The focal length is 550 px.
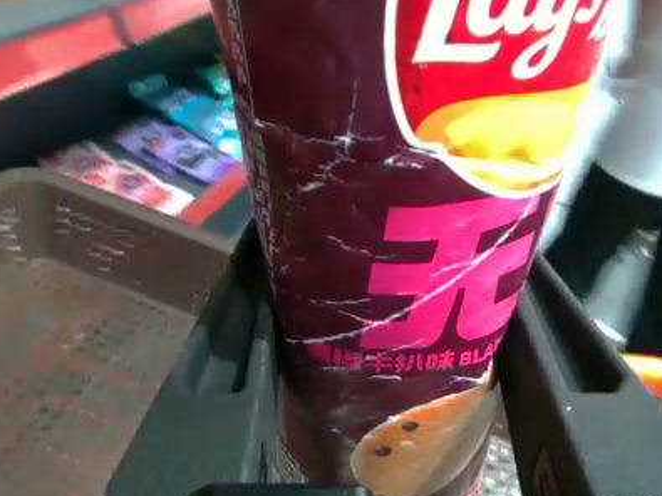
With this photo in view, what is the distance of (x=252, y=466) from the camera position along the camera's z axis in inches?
2.80

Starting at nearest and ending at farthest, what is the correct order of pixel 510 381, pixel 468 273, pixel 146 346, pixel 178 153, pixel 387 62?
pixel 387 62
pixel 468 273
pixel 510 381
pixel 146 346
pixel 178 153

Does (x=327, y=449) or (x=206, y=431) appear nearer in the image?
(x=206, y=431)

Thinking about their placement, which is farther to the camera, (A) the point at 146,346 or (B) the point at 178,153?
(B) the point at 178,153

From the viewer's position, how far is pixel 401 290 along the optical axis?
77 millimetres

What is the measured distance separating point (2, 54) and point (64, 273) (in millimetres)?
200

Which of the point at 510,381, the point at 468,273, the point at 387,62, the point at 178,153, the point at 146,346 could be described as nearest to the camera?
the point at 387,62

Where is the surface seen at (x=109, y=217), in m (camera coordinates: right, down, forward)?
(-0.183, -0.026, 0.462)

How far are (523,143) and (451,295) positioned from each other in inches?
0.96

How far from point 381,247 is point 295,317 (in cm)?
2.2

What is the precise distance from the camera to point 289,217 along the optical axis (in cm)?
7.4

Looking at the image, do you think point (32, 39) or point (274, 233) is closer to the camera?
point (274, 233)

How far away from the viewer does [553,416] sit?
0.253 ft

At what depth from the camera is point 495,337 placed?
0.297 ft

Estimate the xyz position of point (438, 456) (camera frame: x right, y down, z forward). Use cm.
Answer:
(2.0, 3.9, 10.4)

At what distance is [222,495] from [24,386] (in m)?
0.43

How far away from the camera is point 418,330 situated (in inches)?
3.23

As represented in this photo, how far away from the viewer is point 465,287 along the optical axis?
0.08 metres

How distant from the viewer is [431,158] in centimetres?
6.3

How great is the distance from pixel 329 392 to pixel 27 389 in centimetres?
41.0

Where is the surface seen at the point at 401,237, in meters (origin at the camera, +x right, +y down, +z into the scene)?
(0.009, -0.001, 0.071)

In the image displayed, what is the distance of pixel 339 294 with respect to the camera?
0.08 meters
